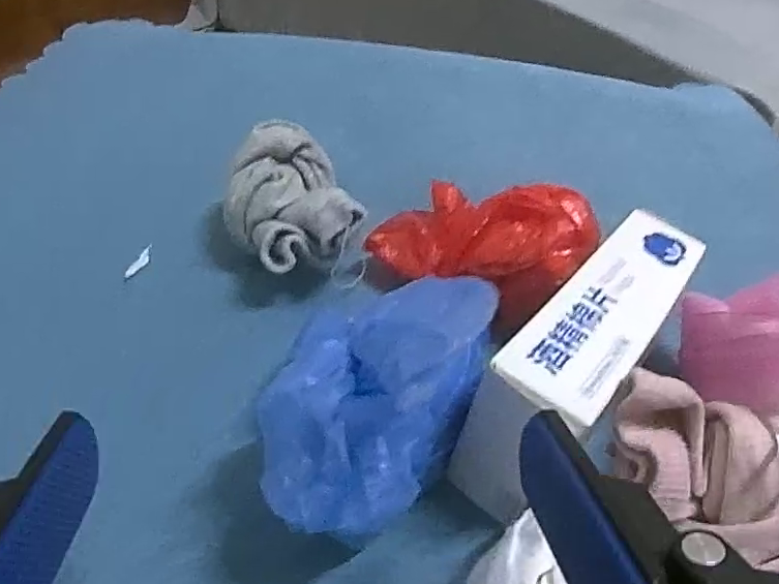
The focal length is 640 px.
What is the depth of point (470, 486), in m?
0.176
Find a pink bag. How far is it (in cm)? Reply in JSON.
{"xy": [749, 345], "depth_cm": 15.4}
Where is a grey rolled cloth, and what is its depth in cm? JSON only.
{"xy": [283, 197], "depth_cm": 24.0}
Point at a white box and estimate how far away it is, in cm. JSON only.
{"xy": [599, 331], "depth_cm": 15.6}
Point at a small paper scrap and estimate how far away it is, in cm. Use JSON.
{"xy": [138, 264], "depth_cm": 26.5}
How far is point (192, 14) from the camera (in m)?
1.958
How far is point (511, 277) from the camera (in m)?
0.214
